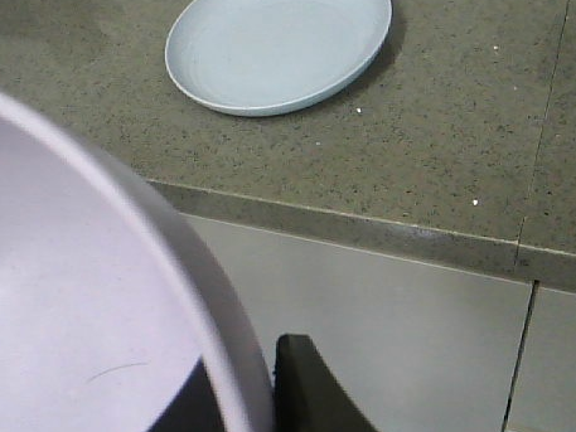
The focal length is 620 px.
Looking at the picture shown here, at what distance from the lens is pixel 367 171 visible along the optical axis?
518 mm

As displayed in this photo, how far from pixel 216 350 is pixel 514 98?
19.79 inches

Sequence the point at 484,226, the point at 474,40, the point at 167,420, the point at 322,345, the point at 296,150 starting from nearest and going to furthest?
1. the point at 167,420
2. the point at 484,226
3. the point at 296,150
4. the point at 474,40
5. the point at 322,345

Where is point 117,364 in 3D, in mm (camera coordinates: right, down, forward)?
(-38, 33, 139)

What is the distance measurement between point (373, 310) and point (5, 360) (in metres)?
0.506

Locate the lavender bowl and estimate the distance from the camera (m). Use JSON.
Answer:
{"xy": [11, 323], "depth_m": 0.144}

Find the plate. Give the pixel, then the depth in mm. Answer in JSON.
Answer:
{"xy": [277, 35], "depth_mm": 644}

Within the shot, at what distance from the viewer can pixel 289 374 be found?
9.9 centimetres

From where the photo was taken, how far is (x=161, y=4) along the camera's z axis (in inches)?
29.10

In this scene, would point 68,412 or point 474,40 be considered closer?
point 68,412

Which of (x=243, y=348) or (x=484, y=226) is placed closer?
(x=243, y=348)

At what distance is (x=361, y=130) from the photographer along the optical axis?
0.547 meters

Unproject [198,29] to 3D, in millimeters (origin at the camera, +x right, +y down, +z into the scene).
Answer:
(-95, -197, 660)

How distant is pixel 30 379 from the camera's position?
14.3 cm

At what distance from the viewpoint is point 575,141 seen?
1.621 feet

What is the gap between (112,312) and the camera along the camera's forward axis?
5.41 inches

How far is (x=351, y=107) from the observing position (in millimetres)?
567

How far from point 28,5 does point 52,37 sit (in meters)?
0.098

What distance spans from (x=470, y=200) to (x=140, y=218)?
0.421 meters
